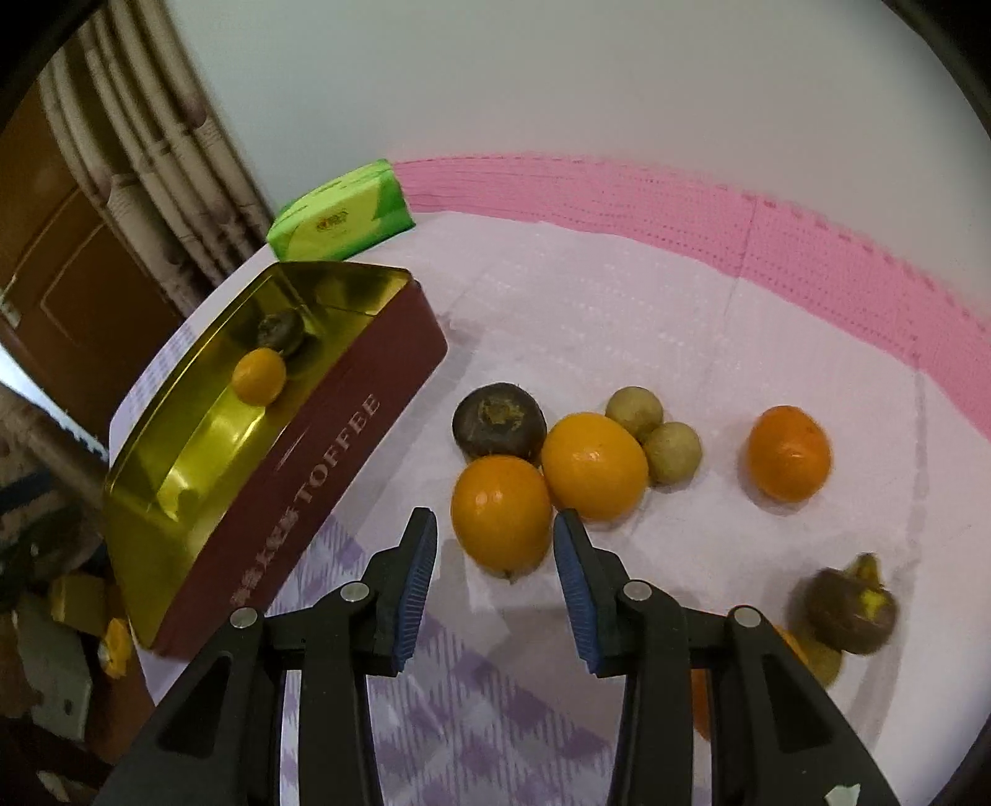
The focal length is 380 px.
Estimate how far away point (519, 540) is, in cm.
12.1
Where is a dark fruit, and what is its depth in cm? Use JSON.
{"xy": [497, 418], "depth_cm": 15.1}
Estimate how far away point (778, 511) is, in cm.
12.1
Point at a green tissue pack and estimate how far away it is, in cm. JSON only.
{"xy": [356, 211], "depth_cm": 29.0}
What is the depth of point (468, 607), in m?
0.13
